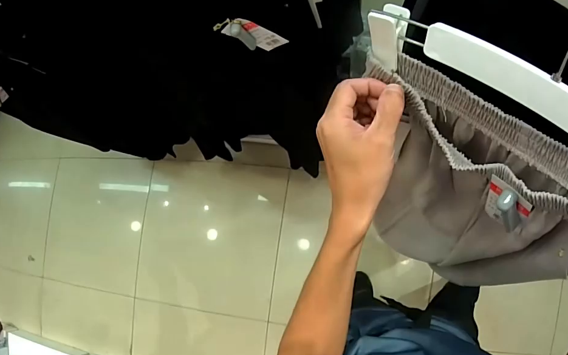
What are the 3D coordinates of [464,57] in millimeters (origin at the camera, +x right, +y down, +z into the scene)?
(127, -98, 247)

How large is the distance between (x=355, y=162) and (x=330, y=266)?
103 mm

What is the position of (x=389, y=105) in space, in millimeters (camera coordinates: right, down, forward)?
(86, -63, 304)

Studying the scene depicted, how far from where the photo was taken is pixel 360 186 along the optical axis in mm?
312

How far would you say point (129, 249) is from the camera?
1620 mm

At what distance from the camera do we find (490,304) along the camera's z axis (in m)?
1.44

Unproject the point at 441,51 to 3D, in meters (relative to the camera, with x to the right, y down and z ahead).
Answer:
(0.114, -0.103, 0.258)

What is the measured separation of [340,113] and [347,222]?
0.10 m

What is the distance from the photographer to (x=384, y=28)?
271mm

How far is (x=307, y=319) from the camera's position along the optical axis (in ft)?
1.17

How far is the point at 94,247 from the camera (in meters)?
1.67

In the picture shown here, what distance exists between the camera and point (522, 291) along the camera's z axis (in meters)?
1.42

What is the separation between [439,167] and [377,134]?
0.11 meters

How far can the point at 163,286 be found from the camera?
153.4 cm

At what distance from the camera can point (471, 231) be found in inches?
16.37
